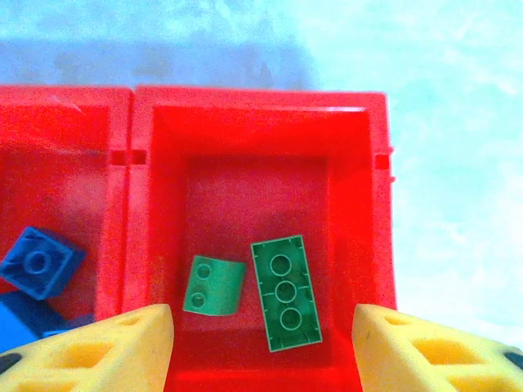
Q1. How far laterally do the gripper fingers have to travel to be aligned with the blue brick at (42,261)?
A1. Left 13.1 cm.

Q2. Determine the axial distance between the fingertips and the red tray at (234,169).
A2. 14.0 cm.

Q3. what's the forward distance to the blue brick at (42,261) from the fingertips along the gripper's pointing direction
A3. 8.7 cm.

Q4. Compute the distance from the fingertips to the green block at (280,259).
A4. 10.1 cm.

Q5. does the gripper's pointing line pass within 4 cm of the red tray at (234,169)
(Y/N)
A5. Y.

